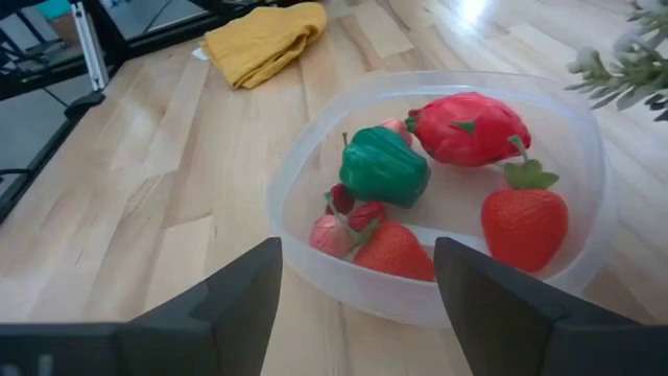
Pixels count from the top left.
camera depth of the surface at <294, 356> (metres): 0.181
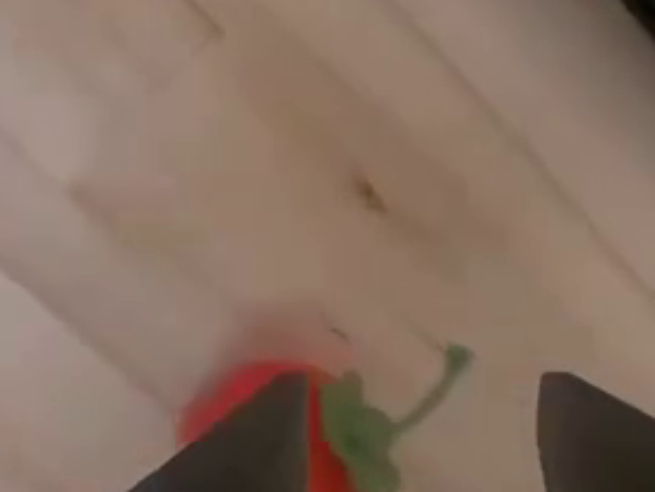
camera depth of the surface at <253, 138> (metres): 0.158
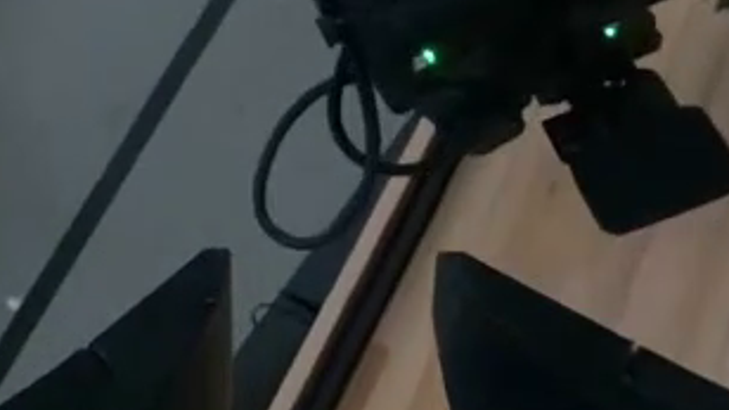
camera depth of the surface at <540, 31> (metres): 0.325
